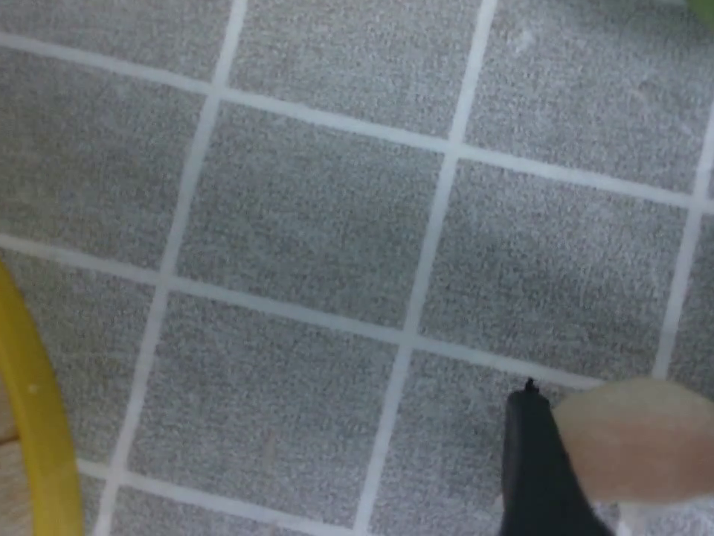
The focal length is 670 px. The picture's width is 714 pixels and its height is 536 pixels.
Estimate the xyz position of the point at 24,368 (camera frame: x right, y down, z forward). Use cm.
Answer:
(-6.1, 1.8, 12.6)

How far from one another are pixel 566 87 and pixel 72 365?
4.45 inches

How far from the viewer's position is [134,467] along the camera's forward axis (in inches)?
5.26

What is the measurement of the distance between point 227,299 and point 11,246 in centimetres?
4.4

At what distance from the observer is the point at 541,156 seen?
13.5cm

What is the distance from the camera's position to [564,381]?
130 millimetres

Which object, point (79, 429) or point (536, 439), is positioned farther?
point (79, 429)

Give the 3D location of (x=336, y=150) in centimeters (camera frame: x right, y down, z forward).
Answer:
(-0.4, -2.4, 13.7)

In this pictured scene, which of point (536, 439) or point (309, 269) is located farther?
point (309, 269)

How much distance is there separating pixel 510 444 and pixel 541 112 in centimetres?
7.0

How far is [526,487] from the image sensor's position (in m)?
0.09

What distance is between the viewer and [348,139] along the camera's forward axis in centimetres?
13.7

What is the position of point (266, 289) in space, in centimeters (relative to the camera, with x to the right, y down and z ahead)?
(-1.8, 0.4, 13.5)

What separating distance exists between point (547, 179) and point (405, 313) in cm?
3.9

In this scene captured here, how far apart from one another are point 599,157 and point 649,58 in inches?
0.89

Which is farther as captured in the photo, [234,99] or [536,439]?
[234,99]

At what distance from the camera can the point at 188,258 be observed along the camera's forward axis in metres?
0.14

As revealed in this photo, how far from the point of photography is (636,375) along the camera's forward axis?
130mm

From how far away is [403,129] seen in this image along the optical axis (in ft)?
0.45

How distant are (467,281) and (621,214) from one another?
0.109 ft

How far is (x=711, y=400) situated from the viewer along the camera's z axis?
0.421 feet
